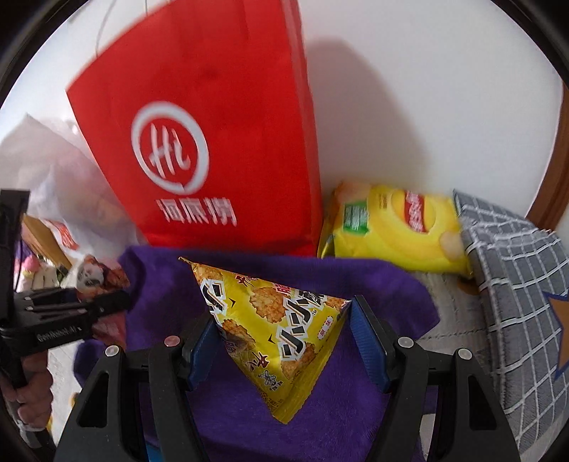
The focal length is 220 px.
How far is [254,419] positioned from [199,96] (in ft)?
0.801

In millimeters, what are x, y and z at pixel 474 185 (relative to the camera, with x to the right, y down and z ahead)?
(285, -87, 240)

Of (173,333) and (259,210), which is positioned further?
(173,333)

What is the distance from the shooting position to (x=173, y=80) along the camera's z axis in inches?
3.98

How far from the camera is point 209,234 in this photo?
0.213 m

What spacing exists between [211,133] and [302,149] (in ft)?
0.211

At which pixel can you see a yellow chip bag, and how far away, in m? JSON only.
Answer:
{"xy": [391, 227], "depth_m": 0.209}

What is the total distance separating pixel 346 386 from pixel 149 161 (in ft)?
0.838

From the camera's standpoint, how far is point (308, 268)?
20.6 centimetres

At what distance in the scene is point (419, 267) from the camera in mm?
200

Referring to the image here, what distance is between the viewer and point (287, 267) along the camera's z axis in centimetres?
21.0

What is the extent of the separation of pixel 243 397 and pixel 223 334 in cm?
11.1

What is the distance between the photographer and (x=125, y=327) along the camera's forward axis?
0.153 metres

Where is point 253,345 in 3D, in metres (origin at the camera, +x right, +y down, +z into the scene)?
(-0.015, 0.044, 0.084)

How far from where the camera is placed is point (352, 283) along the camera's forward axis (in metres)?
0.196

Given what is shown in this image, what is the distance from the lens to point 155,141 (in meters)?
0.141

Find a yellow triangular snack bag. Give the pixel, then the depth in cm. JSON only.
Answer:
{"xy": [274, 327], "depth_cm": 8.6}

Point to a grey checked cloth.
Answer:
[516, 284]

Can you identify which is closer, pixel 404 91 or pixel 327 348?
pixel 327 348

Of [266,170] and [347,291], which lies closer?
[266,170]
